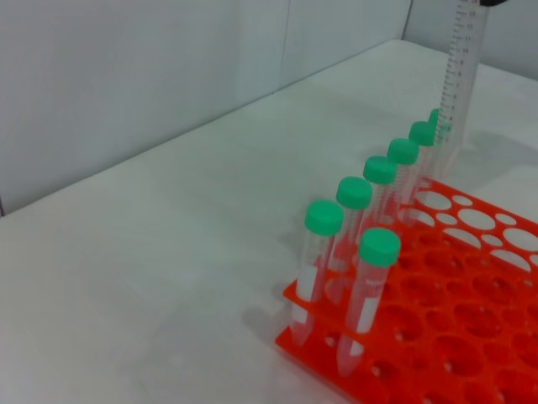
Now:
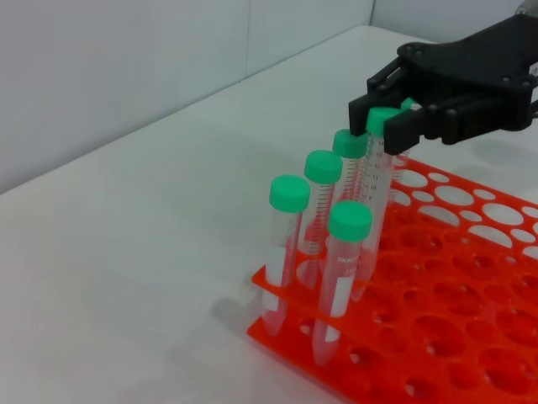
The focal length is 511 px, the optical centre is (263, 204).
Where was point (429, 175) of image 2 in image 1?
[453, 198]
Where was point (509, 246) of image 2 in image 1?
[528, 270]
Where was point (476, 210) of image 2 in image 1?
[497, 235]
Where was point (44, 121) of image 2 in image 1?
[91, 131]
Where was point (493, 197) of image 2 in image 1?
[514, 222]
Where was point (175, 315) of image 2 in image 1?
[209, 320]
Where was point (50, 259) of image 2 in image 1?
[95, 262]
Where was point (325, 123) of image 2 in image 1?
[353, 138]
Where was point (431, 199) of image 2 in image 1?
[454, 221]
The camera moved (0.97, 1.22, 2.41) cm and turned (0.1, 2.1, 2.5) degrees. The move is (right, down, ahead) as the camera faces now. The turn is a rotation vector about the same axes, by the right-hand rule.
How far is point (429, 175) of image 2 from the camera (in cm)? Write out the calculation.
In image 1: (453, 198)
Lens distortion: small
Corrected for the turn = (453, 198) rotated by (-0.1, -2.1, -2.5) degrees = (432, 191)
Shift in y = 191 - 175 = 16 px
Pixels from centre = 191 - 204 = -13 px
Depth = (focal length · move down - pixels from centre · move ahead) / shift = (511 · 1.22 - (-13) · 2.41) / 16 = (623.42 - (-31.33)) / 16 = 654.75 / 16 = 40.9 cm
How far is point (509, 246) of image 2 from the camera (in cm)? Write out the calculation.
In image 1: (528, 270)
Lens distortion: small
Corrected for the turn = (528, 270) rotated by (-0.1, -2.1, -2.5) degrees = (507, 259)
Shift in y = 259 - 246 = 13 px
Pixels from centre = 259 - 204 = 55 px
Depth = (focal length · move down - pixels from centre · move ahead) / shift = (511 · 1.22 - 55 · 2.41) / 13 = (623.42 - 132.55) / 13 = 490.87 / 13 = 37.8 cm
